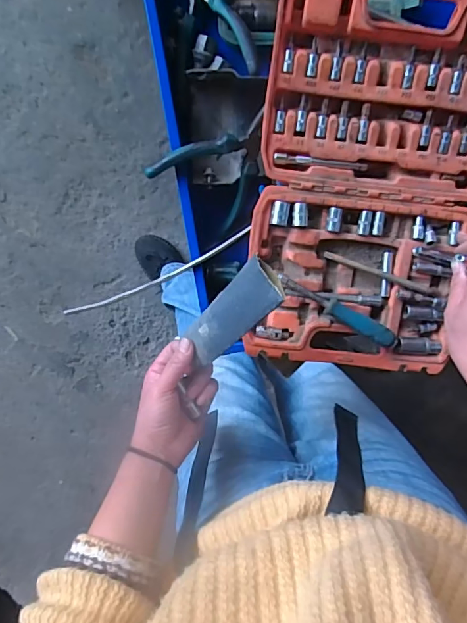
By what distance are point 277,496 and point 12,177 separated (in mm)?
1123

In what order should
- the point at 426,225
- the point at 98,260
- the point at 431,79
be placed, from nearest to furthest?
1. the point at 431,79
2. the point at 426,225
3. the point at 98,260

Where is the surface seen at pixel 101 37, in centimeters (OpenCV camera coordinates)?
(-31.4, -65.3, 108.8)

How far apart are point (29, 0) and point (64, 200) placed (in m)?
0.45

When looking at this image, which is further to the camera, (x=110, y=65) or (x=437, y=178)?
(x=110, y=65)

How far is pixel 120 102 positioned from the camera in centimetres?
111.4

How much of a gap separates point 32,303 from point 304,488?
1058 millimetres

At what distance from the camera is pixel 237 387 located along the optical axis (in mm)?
737

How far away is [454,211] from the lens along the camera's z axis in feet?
1.60

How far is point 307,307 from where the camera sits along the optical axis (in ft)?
1.72

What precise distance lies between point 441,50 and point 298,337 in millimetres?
317

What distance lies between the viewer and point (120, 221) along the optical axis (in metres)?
1.20

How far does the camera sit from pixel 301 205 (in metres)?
0.49

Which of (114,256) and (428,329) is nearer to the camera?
(428,329)

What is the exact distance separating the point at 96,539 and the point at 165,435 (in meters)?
0.11

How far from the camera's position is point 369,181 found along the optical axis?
483mm

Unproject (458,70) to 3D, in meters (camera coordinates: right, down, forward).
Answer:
(0.219, -0.235, 0.445)

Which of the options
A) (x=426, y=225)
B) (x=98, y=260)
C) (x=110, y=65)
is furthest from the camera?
(x=98, y=260)

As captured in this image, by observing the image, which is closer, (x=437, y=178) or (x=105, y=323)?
(x=437, y=178)

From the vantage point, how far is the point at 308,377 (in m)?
0.86

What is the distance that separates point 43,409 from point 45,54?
0.94m

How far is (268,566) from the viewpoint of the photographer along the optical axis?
287 mm

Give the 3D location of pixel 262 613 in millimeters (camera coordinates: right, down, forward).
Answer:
(16, 170, 255)
